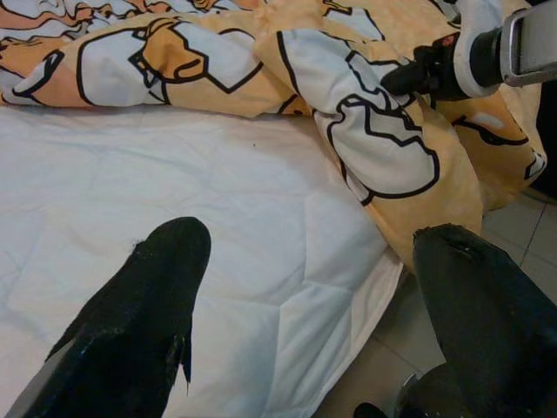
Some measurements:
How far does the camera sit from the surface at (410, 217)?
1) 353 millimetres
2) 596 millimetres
1)
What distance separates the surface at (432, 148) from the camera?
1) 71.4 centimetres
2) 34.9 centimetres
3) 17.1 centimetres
2)
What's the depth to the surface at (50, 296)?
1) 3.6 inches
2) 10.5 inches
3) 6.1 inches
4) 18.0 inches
2)
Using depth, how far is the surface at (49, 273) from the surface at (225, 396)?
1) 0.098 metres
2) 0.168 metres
2)
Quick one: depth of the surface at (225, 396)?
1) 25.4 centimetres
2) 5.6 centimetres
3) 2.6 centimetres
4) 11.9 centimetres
1)
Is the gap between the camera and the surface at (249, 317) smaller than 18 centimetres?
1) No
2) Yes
1)
